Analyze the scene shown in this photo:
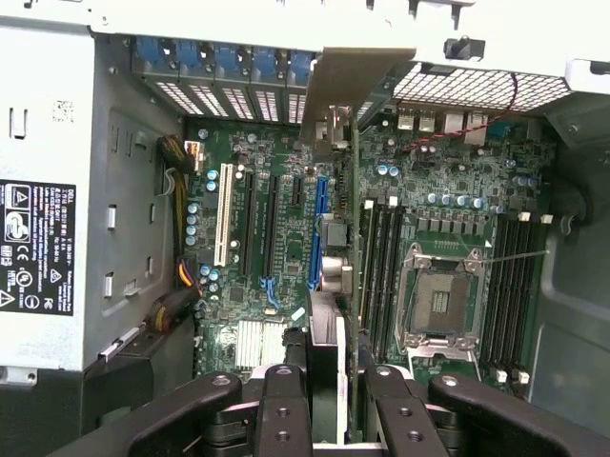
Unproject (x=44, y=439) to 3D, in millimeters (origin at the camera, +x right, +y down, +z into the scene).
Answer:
(-131, 104, 187)

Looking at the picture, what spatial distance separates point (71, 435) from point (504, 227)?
13.70 inches

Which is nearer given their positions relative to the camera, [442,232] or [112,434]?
[112,434]

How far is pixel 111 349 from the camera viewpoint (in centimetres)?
21.3

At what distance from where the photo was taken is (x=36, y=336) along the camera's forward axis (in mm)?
184

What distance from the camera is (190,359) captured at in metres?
0.315

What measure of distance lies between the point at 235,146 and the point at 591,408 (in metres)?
0.345

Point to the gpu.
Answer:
(333, 105)

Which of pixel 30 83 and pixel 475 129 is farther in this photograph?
pixel 475 129

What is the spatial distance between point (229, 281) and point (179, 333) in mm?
66

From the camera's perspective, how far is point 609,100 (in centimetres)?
22.3

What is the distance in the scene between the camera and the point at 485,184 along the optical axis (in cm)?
33.2

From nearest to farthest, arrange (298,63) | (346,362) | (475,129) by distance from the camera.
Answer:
(346,362)
(298,63)
(475,129)

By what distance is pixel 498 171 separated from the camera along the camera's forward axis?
1.089 ft

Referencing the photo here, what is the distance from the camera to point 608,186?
0.913 feet

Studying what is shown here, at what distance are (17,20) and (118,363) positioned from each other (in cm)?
17.7

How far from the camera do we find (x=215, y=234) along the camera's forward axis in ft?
1.047

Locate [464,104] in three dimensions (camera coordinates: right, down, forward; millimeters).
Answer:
(123, -99, 285)
